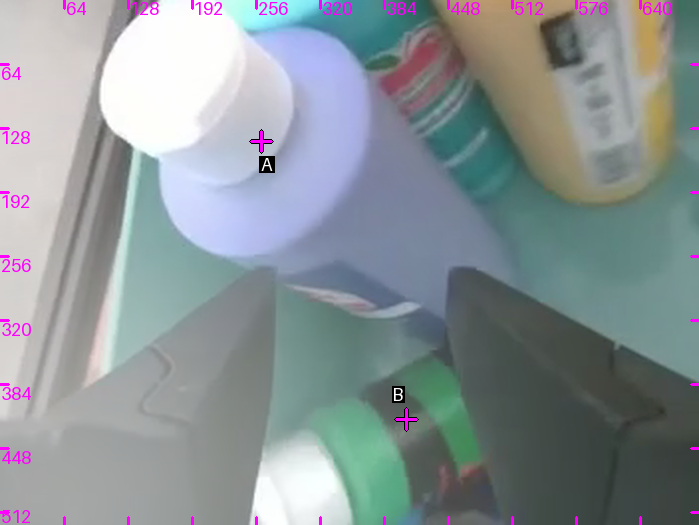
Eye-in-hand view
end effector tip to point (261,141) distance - 0.032 m
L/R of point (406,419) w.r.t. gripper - right
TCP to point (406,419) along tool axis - 0.057 m
